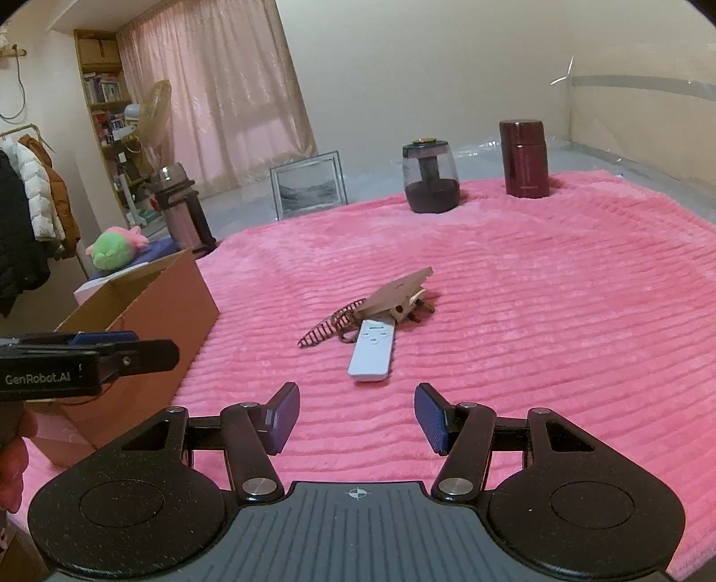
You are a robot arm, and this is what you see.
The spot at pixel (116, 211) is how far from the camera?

1728 mm

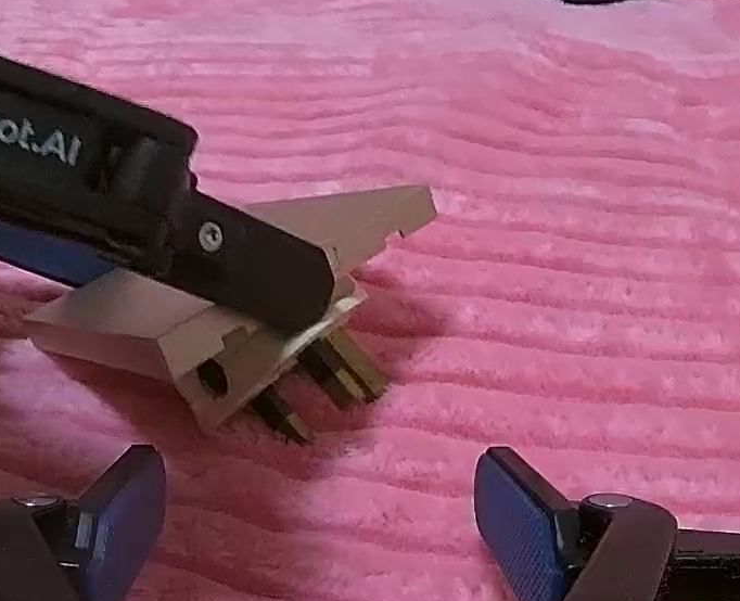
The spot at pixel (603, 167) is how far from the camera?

293 mm

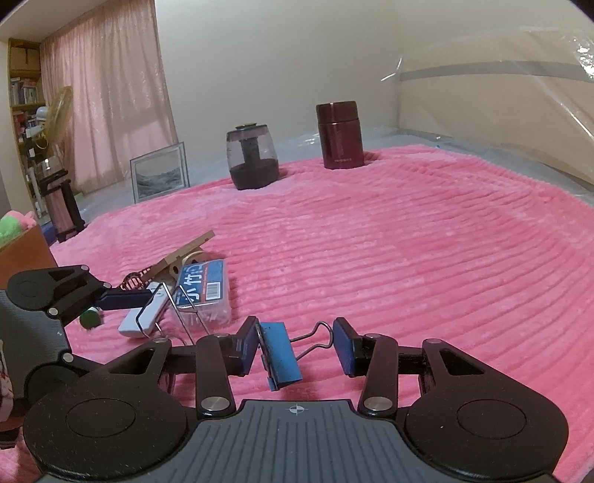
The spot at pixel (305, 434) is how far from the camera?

49 mm

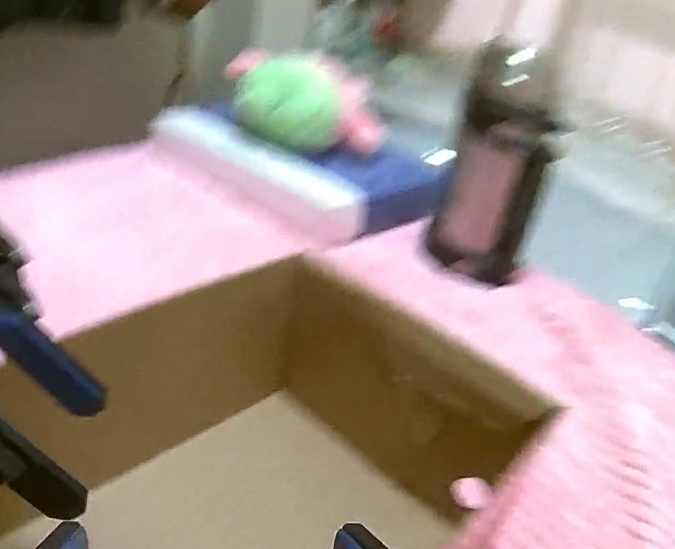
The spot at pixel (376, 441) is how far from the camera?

427 mm

